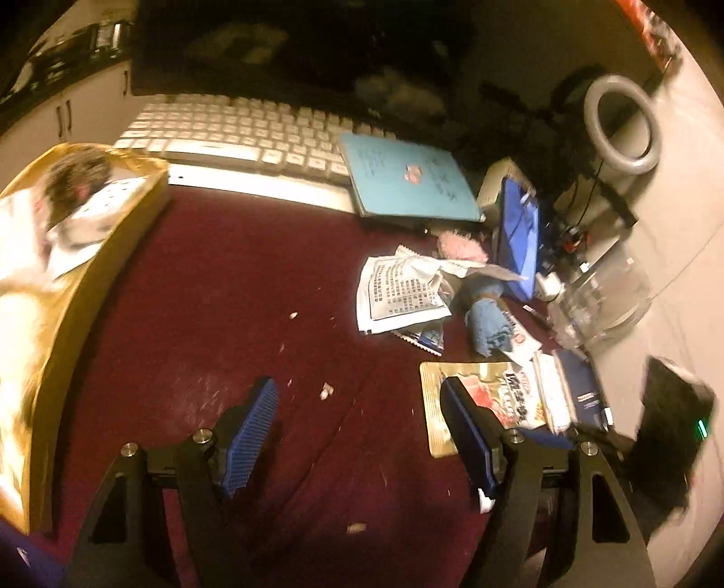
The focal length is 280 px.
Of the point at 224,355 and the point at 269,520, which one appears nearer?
the point at 269,520

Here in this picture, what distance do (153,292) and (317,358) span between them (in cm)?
12.0

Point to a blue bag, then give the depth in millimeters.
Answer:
(520,234), 301 millimeters

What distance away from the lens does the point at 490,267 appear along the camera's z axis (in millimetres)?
222

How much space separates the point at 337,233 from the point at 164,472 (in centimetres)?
22.3

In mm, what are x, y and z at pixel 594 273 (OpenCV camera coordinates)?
(309, -40, 266)

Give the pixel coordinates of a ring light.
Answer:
(621, 126)

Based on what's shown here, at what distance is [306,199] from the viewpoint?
25.4 cm

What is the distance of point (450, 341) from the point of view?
221 millimetres

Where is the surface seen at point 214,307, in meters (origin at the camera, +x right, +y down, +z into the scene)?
(-0.093, 0.002, 0.162)

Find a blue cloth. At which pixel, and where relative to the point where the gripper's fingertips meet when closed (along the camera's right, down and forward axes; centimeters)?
[486, 323], offset (10.8, -1.9, 8.7)

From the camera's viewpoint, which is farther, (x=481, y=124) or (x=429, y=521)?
(x=481, y=124)

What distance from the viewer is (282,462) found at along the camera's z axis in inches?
5.02

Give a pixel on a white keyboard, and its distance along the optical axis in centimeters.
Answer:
(244, 136), 23.8 centimeters

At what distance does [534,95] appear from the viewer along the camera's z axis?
24.9cm

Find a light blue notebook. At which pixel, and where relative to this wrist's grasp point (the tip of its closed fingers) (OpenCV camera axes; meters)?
[407, 181], offset (0.054, -0.171, 0.152)

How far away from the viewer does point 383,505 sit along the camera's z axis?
5.16 inches

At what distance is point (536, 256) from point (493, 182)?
0.116 meters

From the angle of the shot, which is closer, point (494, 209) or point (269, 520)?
point (269, 520)

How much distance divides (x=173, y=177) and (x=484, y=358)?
1.110ft

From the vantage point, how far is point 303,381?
159 millimetres

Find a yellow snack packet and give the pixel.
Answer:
(479, 398)

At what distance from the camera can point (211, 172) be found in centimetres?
22.6
